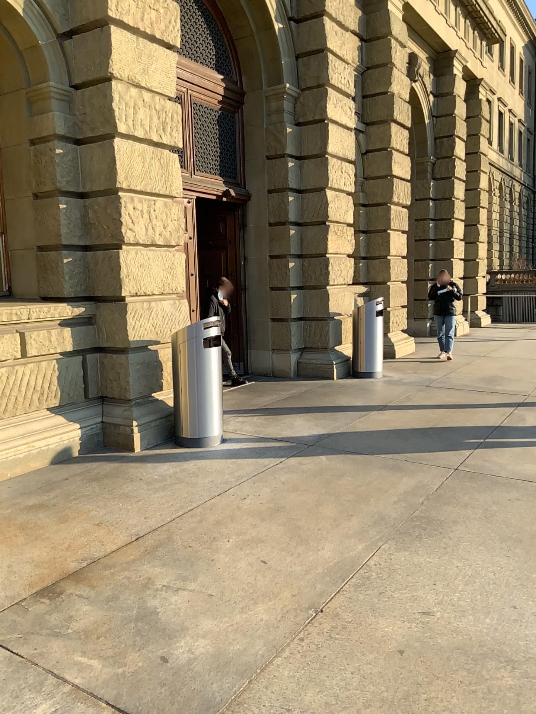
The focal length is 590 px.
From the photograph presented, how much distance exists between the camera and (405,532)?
3.79 metres

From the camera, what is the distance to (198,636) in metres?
2.76

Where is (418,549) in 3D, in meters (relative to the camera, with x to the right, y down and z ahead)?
(0.91, 1.20, 3.55)

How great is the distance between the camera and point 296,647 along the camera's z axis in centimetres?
267

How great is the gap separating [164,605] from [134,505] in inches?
53.5

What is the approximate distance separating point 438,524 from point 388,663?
1.48 meters

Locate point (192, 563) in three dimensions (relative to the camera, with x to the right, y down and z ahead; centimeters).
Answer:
(-43, 125, 344)

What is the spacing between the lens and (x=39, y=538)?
3.71 metres

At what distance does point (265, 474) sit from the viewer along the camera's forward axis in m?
4.92

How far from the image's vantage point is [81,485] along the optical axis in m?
4.65

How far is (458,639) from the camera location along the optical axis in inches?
106

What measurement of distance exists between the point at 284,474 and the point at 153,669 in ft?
8.15

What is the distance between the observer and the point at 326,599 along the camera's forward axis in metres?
3.04

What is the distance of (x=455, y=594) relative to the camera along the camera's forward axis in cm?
306

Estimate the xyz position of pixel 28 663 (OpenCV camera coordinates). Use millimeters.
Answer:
(-1048, 1381, 2598)
